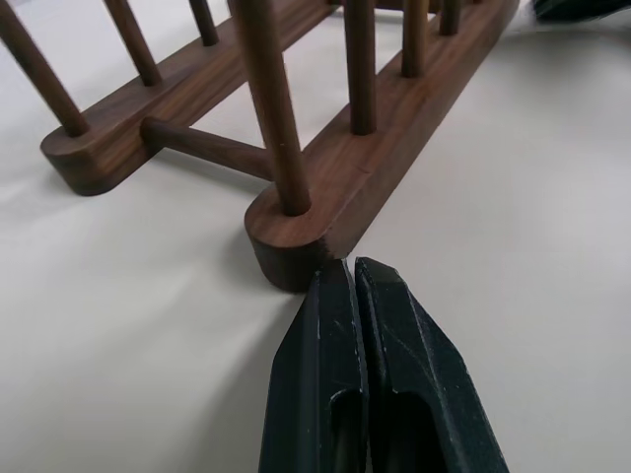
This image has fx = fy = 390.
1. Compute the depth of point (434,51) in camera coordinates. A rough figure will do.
15 centimetres
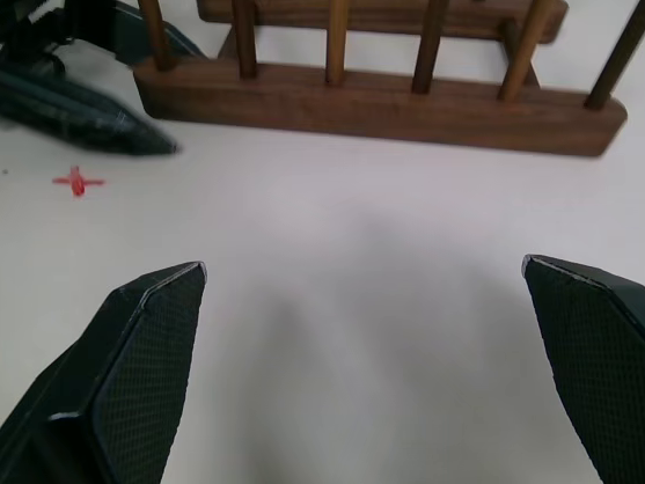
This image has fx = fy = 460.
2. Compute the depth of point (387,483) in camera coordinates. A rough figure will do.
12 centimetres
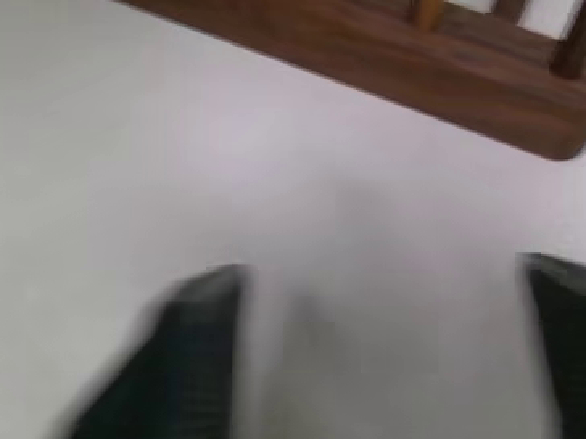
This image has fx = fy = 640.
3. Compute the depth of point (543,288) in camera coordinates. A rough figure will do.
9 centimetres
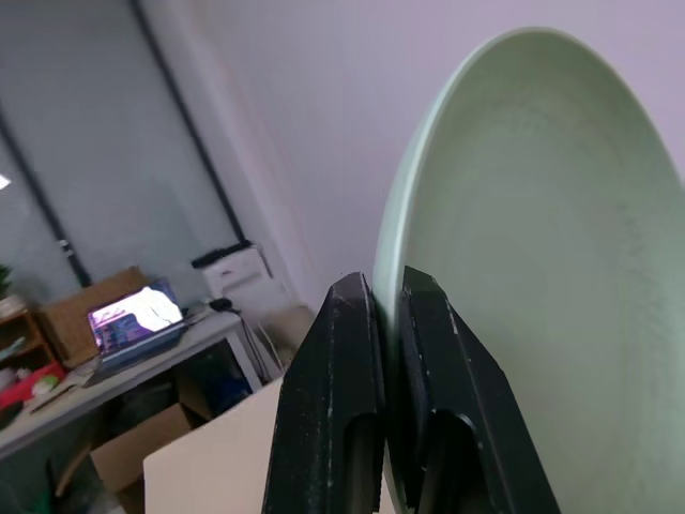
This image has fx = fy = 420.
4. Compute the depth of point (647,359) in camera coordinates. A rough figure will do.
17 centimetres
